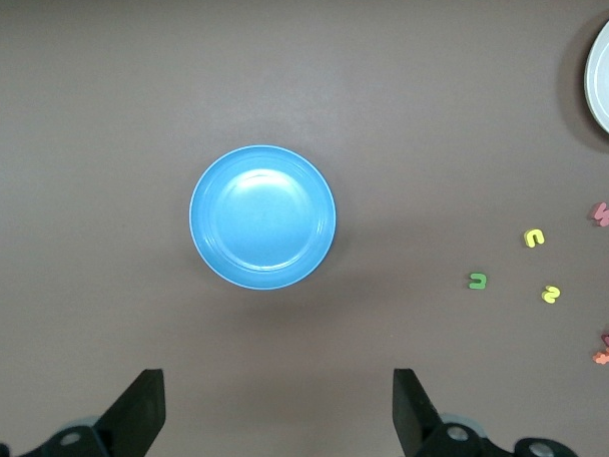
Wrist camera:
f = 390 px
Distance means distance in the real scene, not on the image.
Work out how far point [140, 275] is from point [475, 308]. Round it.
49 centimeters
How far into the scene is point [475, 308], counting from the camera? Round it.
58 centimeters
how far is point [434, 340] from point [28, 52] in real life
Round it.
69 centimeters
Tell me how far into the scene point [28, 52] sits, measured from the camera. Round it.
51 centimeters
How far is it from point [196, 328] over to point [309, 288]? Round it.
18 centimeters
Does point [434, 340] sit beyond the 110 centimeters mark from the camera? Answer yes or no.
No
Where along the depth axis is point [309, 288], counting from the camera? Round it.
57 centimeters
